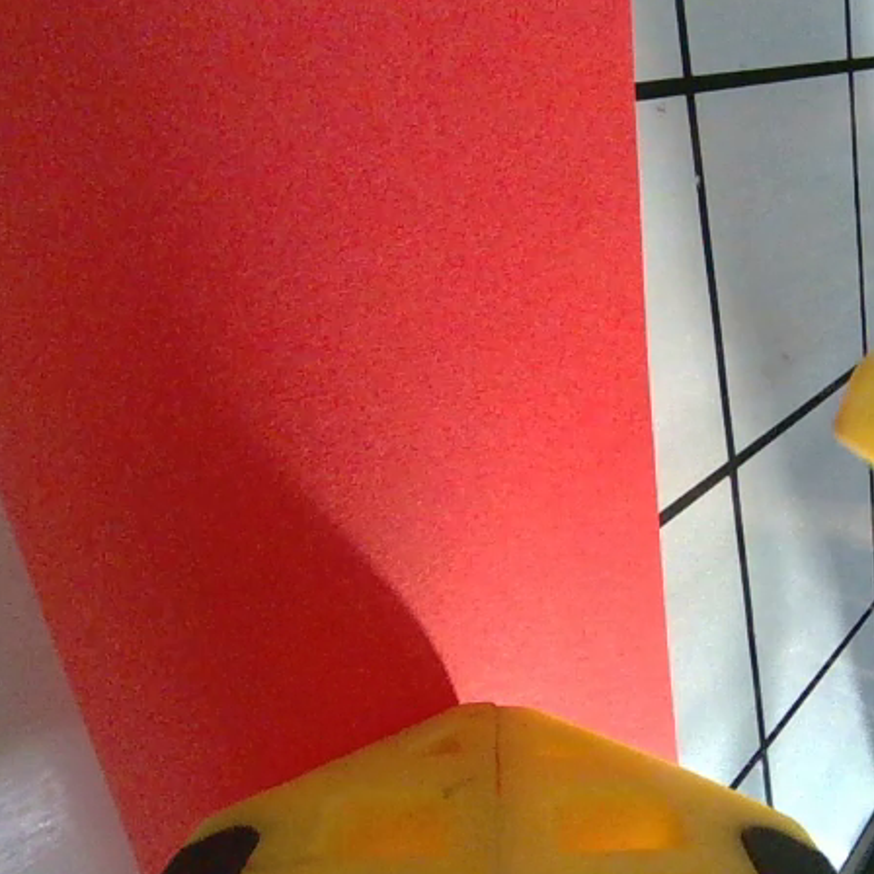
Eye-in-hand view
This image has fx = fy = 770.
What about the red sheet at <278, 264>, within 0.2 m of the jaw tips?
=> Yep.
